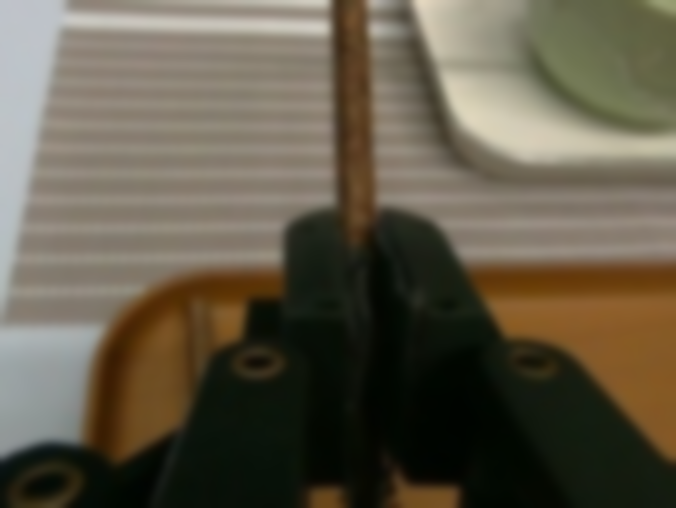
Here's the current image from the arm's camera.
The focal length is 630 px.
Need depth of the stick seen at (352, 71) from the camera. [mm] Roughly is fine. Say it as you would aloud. one hundred fourteen millimetres
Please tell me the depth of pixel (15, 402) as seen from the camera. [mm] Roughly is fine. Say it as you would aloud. one hundred seventy-one millimetres
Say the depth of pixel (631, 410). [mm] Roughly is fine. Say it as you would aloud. one hundred ninety-six millimetres
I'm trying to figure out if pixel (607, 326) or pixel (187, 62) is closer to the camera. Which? pixel (607, 326)
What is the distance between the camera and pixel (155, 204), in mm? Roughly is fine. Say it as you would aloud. two hundred nineteen millimetres
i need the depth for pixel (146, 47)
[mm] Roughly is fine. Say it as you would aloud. two hundred sixty-nine millimetres
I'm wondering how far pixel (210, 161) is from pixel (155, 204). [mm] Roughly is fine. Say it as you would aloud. twenty-nine millimetres
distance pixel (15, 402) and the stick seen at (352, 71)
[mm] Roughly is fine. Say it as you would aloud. one hundred thirty-two millimetres
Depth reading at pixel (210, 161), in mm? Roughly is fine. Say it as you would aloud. two hundred thirty-five millimetres
